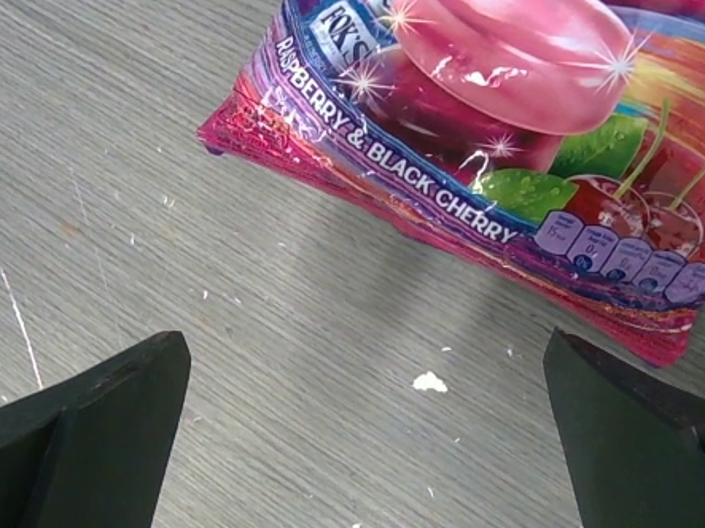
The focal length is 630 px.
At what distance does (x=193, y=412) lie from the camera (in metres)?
0.232

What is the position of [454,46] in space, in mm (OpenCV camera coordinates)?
(22, -46, 133)

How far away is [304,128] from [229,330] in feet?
0.294

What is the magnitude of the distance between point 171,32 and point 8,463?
0.155 meters

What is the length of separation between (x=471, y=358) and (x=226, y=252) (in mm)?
87

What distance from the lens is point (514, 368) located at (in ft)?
0.580

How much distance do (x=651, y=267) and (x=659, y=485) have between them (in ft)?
0.211

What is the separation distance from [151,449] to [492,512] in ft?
0.368

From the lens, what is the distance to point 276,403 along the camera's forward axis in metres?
0.216

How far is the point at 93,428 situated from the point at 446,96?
0.095m

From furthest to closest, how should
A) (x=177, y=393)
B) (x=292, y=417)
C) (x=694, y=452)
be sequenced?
(x=292, y=417) > (x=177, y=393) > (x=694, y=452)

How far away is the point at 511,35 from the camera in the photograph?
0.129 metres

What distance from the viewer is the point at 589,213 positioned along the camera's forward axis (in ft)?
0.449

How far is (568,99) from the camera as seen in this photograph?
12.8 centimetres

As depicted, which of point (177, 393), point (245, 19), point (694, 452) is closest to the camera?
point (694, 452)

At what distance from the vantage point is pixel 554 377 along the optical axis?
0.143 metres

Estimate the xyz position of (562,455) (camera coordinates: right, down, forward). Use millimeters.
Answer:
(60, 55, 177)

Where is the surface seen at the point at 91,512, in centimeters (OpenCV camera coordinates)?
(-4.2, 4.0, 10.1)

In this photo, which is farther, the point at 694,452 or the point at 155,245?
the point at 155,245

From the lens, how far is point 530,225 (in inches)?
5.63

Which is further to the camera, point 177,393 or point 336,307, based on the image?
point 336,307

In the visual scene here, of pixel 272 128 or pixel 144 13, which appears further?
pixel 144 13

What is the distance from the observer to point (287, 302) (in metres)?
0.204
